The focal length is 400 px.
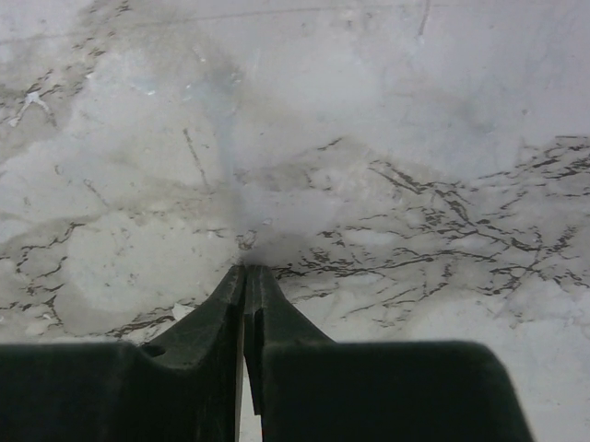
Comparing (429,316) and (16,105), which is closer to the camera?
(16,105)

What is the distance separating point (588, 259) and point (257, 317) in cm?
13.1

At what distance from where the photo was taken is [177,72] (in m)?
0.12

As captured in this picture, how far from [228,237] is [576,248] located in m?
0.13

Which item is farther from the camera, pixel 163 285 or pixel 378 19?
pixel 163 285

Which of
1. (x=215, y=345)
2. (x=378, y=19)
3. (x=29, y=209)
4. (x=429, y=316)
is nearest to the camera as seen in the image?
(x=215, y=345)

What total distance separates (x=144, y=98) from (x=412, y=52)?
0.272 feet

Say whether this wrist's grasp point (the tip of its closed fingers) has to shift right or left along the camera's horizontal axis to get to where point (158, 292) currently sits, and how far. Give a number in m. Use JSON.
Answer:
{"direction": "left", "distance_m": 0.037}

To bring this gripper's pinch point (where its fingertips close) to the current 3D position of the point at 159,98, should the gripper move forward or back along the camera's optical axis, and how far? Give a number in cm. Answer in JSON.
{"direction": "back", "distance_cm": 2.5}

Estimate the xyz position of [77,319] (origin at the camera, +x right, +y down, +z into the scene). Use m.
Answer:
(-0.090, 0.041, 0.158)

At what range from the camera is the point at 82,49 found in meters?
0.12

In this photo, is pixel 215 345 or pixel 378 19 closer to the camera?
pixel 215 345

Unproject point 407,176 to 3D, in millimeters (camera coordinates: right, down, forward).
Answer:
(37, -15, 137)

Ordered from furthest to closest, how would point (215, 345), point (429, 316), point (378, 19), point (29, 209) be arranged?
1. point (429, 316)
2. point (29, 209)
3. point (378, 19)
4. point (215, 345)

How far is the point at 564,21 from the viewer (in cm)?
11.9

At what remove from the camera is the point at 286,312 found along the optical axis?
0.315 feet

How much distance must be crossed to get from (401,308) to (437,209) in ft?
0.14

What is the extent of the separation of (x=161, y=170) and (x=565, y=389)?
19.4cm

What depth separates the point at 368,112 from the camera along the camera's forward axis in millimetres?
128

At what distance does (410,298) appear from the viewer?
158mm

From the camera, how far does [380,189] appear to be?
139 millimetres

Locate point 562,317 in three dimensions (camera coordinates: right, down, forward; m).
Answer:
(0.106, 0.038, 0.164)

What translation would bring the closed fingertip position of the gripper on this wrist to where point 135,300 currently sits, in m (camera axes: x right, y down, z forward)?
(-0.047, 0.012, 0.007)

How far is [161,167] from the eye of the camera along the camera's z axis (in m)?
0.13

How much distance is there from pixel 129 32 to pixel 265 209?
0.07 metres

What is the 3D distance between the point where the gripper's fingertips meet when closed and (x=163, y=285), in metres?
0.04

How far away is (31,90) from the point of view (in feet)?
0.39
